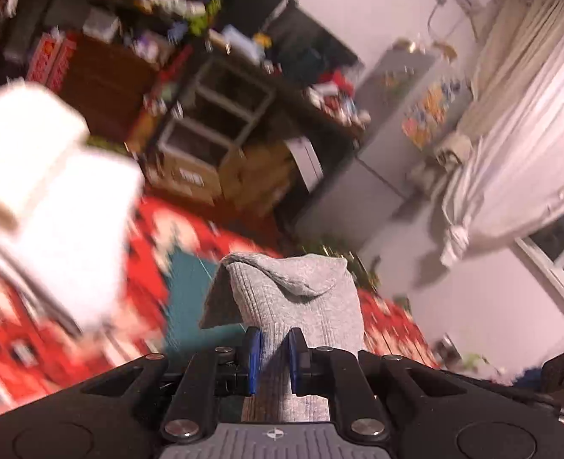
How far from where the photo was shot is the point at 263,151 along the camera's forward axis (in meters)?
1.792

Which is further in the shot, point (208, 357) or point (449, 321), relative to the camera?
point (449, 321)

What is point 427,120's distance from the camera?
1.589 meters

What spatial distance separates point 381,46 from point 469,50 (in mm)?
757

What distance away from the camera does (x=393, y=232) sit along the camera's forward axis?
1.975 m

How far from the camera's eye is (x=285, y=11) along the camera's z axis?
154.5cm

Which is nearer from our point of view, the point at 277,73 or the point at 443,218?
the point at 277,73

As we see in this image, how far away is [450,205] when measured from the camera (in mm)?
1595

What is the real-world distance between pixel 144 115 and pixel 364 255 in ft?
5.354

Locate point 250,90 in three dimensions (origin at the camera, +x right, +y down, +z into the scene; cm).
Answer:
(-18.1, -82.4, 173.5)

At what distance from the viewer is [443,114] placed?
5.170 feet

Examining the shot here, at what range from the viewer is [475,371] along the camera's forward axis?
1.170m

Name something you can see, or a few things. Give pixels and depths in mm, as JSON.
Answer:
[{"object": "green cutting mat", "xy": [186, 288], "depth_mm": 357}, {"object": "red patterned blanket", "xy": [22, 348], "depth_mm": 173}, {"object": "folded grey ribbed garment", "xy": [298, 296], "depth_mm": 181}, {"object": "white curtain", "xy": [531, 144], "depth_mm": 1235}]

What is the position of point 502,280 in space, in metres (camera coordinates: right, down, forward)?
(1.095, 0.219, 1.268)

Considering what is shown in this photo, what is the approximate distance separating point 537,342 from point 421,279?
79.1 centimetres

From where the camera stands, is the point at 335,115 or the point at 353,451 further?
the point at 335,115

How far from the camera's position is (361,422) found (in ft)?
0.188

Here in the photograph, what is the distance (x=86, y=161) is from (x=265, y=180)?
56.07 inches
